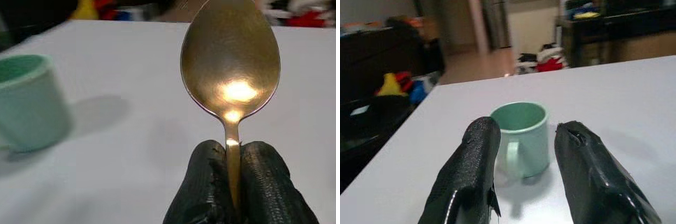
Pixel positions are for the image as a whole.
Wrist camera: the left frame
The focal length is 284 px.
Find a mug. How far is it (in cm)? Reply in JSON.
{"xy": [18, 101], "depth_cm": 25.9}
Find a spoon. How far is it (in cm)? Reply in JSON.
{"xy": [230, 59], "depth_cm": 12.1}
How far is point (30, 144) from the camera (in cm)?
28.7
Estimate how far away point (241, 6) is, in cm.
12.4
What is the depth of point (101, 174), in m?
0.26
